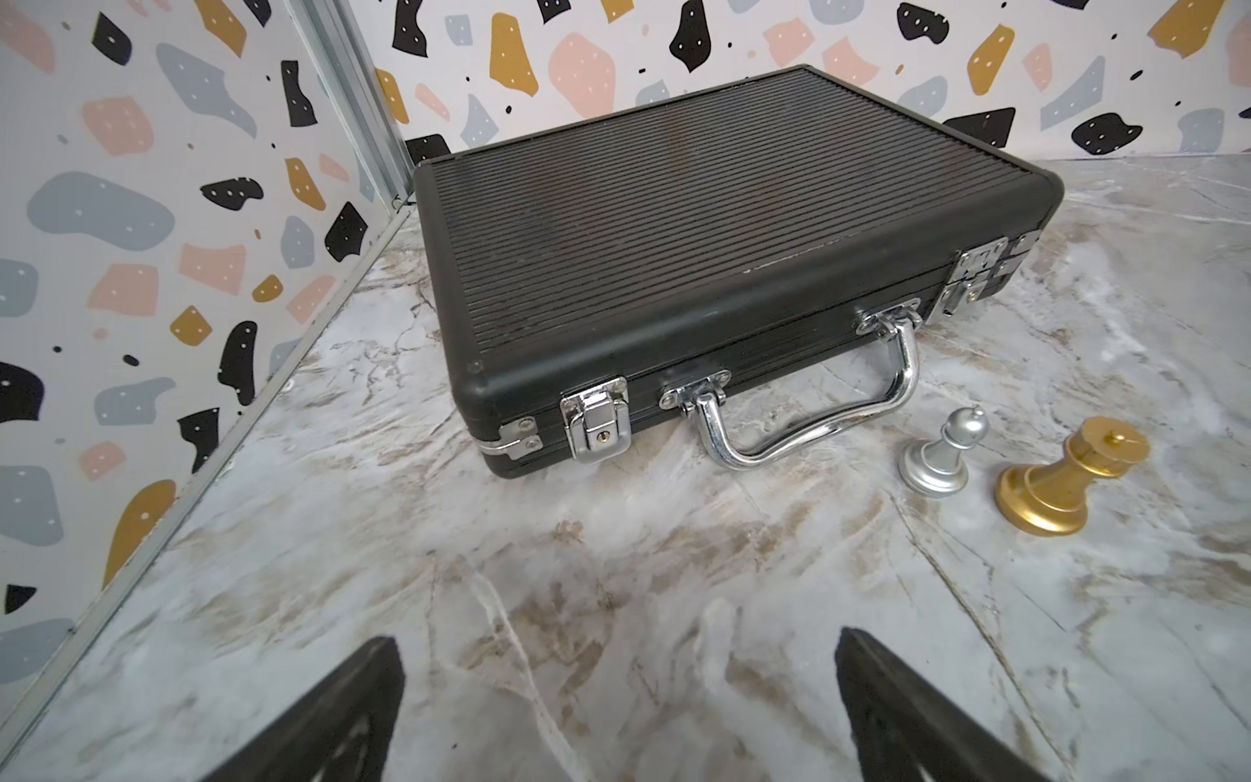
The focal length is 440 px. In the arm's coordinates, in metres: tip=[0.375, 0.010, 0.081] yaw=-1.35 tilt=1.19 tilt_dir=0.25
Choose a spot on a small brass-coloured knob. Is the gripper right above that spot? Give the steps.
Small brass-coloured knob: pixel (1040, 492)
Spot straight below the gripper: (633, 715)
Error right in the picture: about 0.159 m
Error up in the picture: about 0.062 m
Picture right, in the arm's axes = (cos(yaw), sin(yaw)) = (cos(-1.35), sin(-1.35)) = (0.219, -0.976)
Picture up, in the arm's axes = (-sin(yaw), cos(yaw)) = (0.976, 0.219)
Move = error right * picture right + error up * picture up = 0.159 * (0.219, -0.976) + 0.062 * (0.976, 0.219) = (0.095, -0.142) m
New position = tip + move = (0.375, 0.010) + (0.095, -0.142) = (0.470, -0.132) m
Distance to move = sqrt(0.095^2 + (-0.142)^2) = 0.171 m
Lined up (within 0.02 m)? 0.171 >= 0.02, so no
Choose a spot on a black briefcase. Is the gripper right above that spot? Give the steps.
Black briefcase: pixel (666, 251)
Spot straight below the gripper: (633, 715)
Error right in the picture: about 0.022 m
Error up in the picture: about 0.155 m
Picture right, in the arm's axes = (cos(yaw), sin(yaw)) = (cos(-1.35), sin(-1.35)) = (0.219, -0.976)
Picture up, in the arm's axes = (-sin(yaw), cos(yaw)) = (0.976, 0.219)
Move = error right * picture right + error up * picture up = 0.022 * (0.219, -0.976) + 0.155 * (0.976, 0.219) = (0.156, 0.012) m
New position = tip + move = (0.375, 0.010) + (0.156, 0.012) = (0.531, 0.022) m
Distance to move = sqrt(0.156^2 + 0.012^2) = 0.156 m
Lined up (within 0.02 m)? 0.156 >= 0.02, so no
